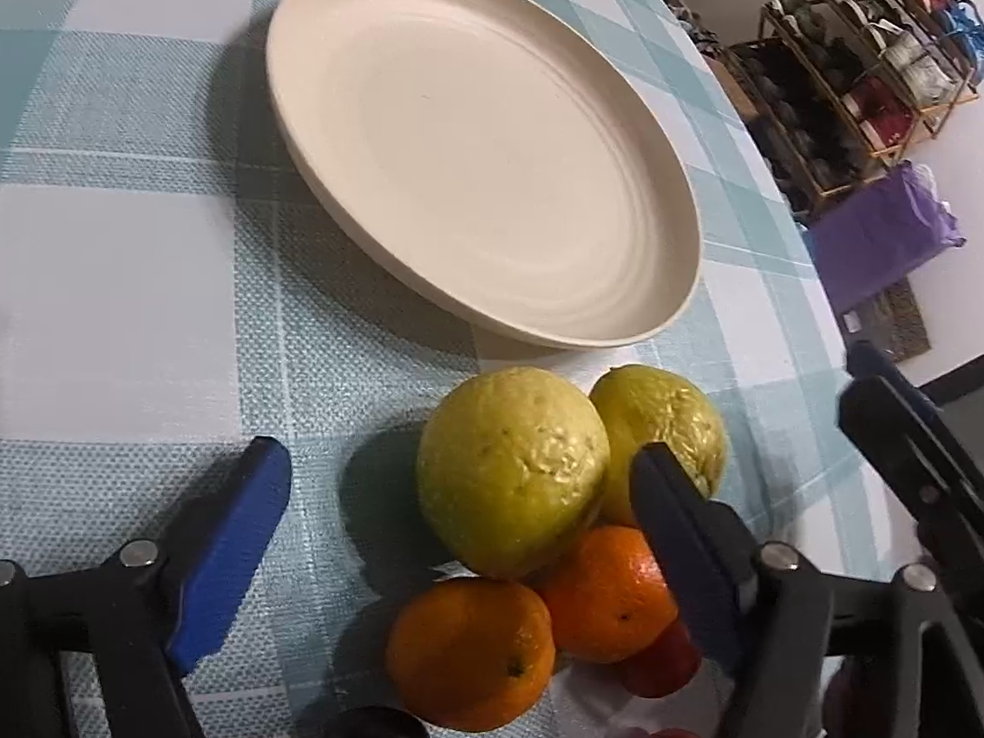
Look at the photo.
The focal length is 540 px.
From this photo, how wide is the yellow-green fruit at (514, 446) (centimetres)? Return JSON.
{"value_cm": 4.8}
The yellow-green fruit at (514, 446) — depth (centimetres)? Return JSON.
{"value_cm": 11.4}
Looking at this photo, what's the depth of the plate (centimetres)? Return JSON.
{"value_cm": 20.7}
